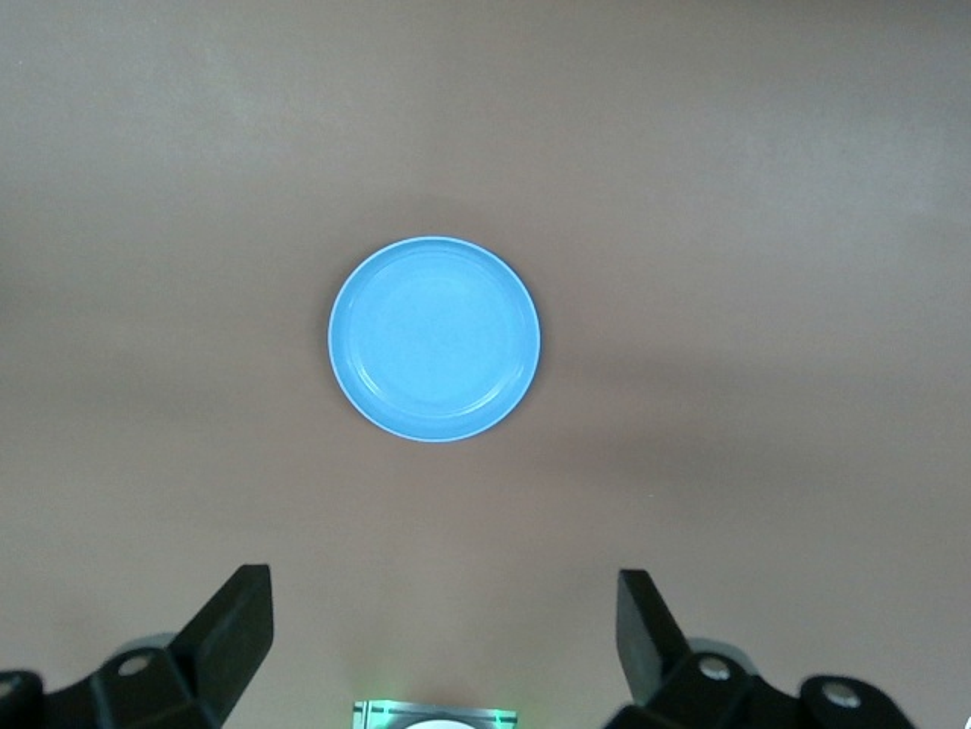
[request] What left-right and up-down translation of the end effector aligns it with the light-blue plate located at <433, 337>, leaving depth alone? (Unit: inches)
[reply] 1.6 inches to the left, 1.6 inches up
[request] Determine if the end effector, advanced 27 inches along its pointing direction, would still be short of the light-blue plate located at <433, 337>.
[reply] no
